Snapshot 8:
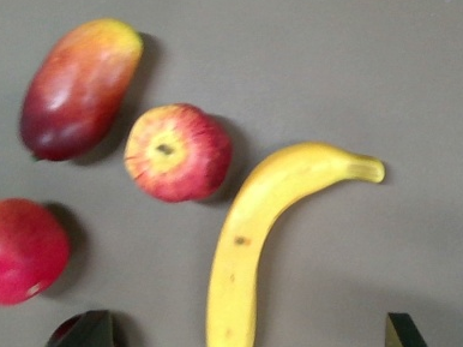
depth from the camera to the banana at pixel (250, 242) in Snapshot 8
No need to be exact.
approx. 325 millimeters
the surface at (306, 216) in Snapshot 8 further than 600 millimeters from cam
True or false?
false
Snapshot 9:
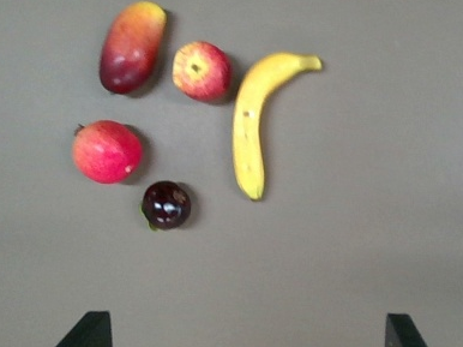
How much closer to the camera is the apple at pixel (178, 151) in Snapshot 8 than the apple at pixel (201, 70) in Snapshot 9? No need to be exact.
232 millimeters
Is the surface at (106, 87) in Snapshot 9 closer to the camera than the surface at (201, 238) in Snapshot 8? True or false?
false
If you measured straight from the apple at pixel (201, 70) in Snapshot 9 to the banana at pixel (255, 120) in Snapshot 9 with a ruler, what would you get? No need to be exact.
approx. 87 millimeters
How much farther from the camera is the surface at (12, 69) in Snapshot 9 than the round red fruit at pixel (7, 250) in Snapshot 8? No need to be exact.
309 millimeters
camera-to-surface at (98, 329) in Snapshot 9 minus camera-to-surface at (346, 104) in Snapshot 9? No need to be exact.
approx. -429 millimeters
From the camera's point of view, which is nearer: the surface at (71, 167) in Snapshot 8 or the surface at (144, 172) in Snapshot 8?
the surface at (144, 172) in Snapshot 8
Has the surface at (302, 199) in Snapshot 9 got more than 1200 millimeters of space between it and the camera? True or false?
false
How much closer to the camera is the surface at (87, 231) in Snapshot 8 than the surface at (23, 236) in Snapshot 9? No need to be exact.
262 millimeters
